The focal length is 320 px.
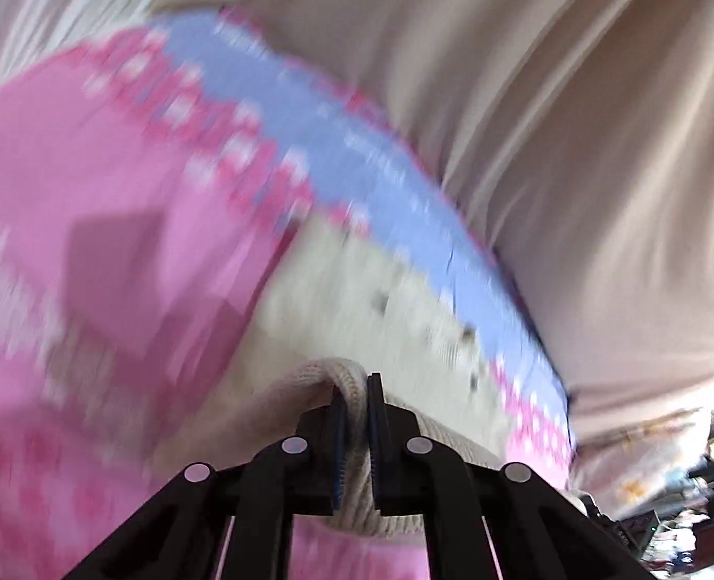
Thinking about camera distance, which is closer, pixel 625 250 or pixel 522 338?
pixel 625 250

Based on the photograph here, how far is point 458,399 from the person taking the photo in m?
0.42

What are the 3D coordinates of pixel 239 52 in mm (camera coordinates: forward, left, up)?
(329, 160, 330)

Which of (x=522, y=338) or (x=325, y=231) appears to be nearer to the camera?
(x=325, y=231)

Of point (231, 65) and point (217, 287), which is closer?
point (217, 287)

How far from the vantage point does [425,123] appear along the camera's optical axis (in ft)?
1.63

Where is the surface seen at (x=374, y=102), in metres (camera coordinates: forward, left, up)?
(0.491, -0.031, 0.328)

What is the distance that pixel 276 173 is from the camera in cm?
32.6

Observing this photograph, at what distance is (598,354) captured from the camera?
59.7 centimetres

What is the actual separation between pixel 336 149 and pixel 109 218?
302 mm

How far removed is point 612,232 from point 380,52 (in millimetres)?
461

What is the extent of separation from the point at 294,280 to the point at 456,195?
42.3 cm

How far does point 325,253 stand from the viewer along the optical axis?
0.33 m

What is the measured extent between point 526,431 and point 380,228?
548 mm

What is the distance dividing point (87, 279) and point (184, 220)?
0.319 feet

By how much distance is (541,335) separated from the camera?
2.281 ft

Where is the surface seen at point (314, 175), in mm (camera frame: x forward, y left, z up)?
(363, 51, 137)

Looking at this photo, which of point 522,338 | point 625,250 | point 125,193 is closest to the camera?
point 125,193

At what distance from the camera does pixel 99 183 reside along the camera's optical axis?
0.19 metres

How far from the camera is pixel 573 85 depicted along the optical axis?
330mm

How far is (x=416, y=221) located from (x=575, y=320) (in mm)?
418

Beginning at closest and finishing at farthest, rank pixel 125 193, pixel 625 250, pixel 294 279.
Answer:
pixel 125 193 < pixel 294 279 < pixel 625 250

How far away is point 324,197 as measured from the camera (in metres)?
0.36
